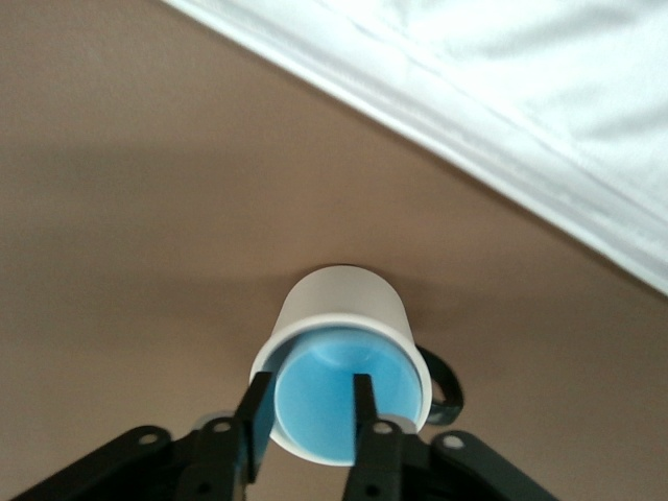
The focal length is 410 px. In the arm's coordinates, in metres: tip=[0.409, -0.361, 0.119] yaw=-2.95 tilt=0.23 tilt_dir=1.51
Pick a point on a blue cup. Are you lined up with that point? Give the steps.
Blue cup: pixel (318, 359)
Where the gripper would land: (321, 351)
Gap right in the image ≈ -0.003 m
Gap up in the image ≈ -0.008 m
Image right, in the arm's axes = (cos(yaw), sin(yaw)) = (cos(-2.95), sin(-2.95)) = (-0.982, -0.190)
Image up, in the arm's axes = (-sin(yaw), cos(yaw)) = (0.190, -0.982)
Move = gap right · image right + gap up · image up = -0.003 · (-0.982, -0.190) + (-0.008) · (0.190, -0.982) = (0.001, 0.008) m
Goal = tip + move = (0.409, -0.361) + (0.001, 0.008) = (0.410, -0.353) m
Length of the move = √(0.001² + 0.008²) = 0.008 m
Lined up (within 0.02 m)? 0.008 < 0.02, so yes
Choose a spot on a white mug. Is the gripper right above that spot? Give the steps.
White mug: pixel (340, 296)
Where the gripper would land: (321, 351)
Gap right in the image ≈ 0.009 m
Gap up in the image ≈ 0.020 m
Image right, in the arm's axes = (cos(yaw), sin(yaw)) = (cos(-2.95), sin(-2.95)) = (-0.982, -0.190)
Image up, in the arm's axes = (-sin(yaw), cos(yaw)) = (0.190, -0.982)
Move = gap right · image right + gap up · image up = 0.009 · (-0.982, -0.190) + 0.020 · (0.190, -0.982) = (-0.005, -0.021) m
Goal = tip + move = (0.409, -0.361) + (-0.005, -0.021) = (0.404, -0.382) m
Length of the move = √((-0.005)² + (-0.021)²) = 0.022 m
Lined up (within 0.02 m)? 0.022 ≥ 0.02, so no
